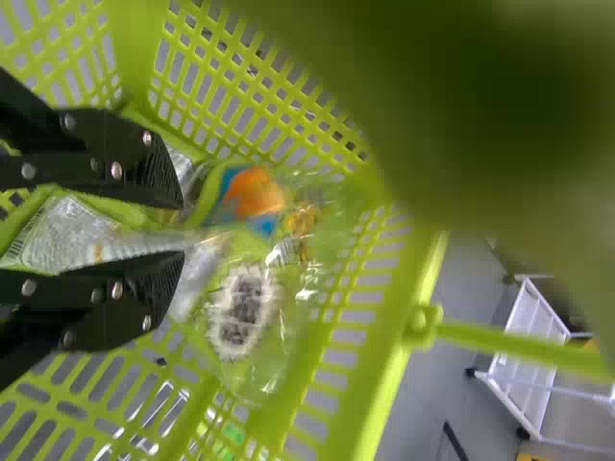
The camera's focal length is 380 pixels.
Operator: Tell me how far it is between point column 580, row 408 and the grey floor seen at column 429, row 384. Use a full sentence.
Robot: From point column 580, row 408 to the grey floor seen at column 429, row 384 it is 0.64 meters.
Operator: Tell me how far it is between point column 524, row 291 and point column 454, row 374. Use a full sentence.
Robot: From point column 524, row 291 to point column 454, row 374 it is 0.52 meters.
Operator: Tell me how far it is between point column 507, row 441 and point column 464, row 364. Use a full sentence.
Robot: From point column 507, row 441 to point column 464, row 364 it is 0.38 meters.
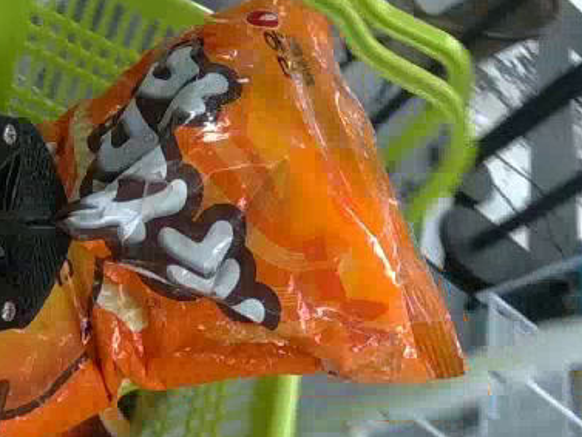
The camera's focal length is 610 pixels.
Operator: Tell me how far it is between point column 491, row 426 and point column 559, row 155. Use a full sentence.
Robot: From point column 491, row 426 to point column 559, row 155 it is 1.76 meters.
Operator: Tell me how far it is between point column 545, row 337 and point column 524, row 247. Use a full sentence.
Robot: From point column 545, row 337 to point column 524, row 247 it is 2.24 meters.
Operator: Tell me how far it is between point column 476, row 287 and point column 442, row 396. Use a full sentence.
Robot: From point column 476, row 287 to point column 442, row 396 it is 1.89 meters.
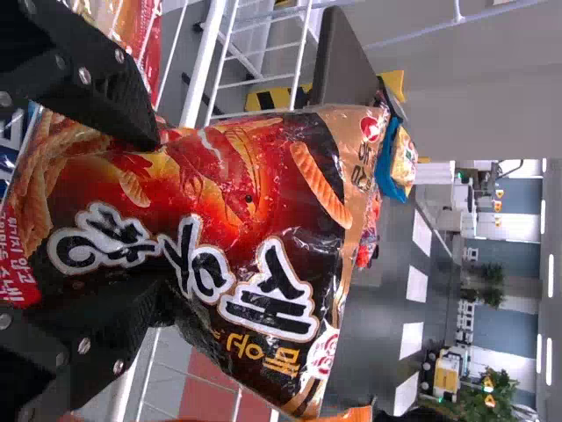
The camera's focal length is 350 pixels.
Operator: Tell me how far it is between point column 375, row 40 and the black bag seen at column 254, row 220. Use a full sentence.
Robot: From point column 375, row 40 to the black bag seen at column 254, row 220 it is 1.50 meters.
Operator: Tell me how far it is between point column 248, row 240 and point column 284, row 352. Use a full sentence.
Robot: From point column 248, row 240 to point column 284, row 352 it is 0.05 meters.
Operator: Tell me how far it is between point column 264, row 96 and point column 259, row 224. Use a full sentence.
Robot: From point column 264, row 96 to point column 259, row 224 it is 1.70 meters.
